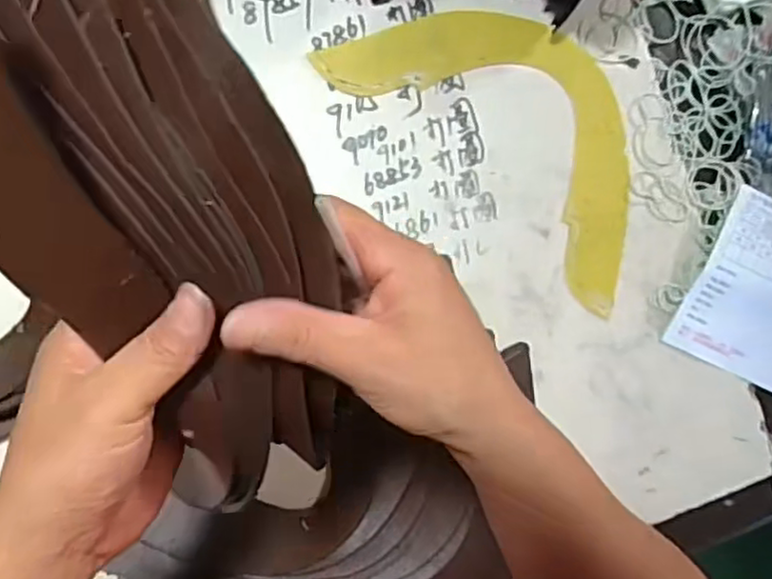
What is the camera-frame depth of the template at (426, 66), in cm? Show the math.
Opposite edges: (310, 53), (610, 314)
Physical span parallel to the image plane ≈ 33.3 cm
Apparent span = √((610 - 310)² + (314 - 53)²) = 398 px
Focal length ≈ 680 px
Depth = focal length · physical span / apparent span = 680 · 33.3 / 398 = 56.9 cm
